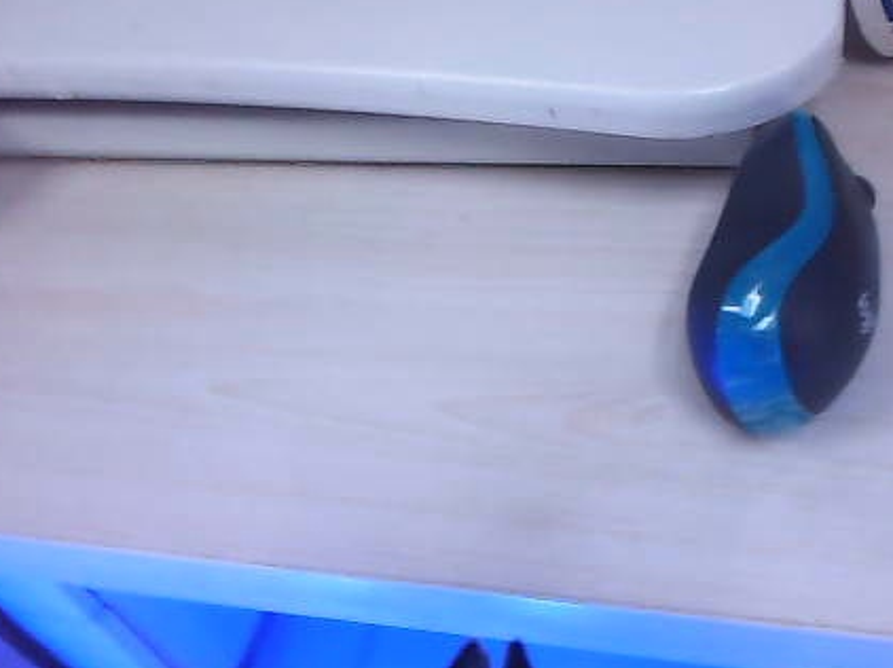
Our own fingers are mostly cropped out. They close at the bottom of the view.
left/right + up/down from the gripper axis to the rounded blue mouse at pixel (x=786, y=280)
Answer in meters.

The gripper should go 0.054m to the right and 0.041m down.

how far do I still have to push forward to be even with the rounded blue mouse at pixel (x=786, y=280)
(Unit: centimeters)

The rounded blue mouse at pixel (x=786, y=280): 13.6cm.

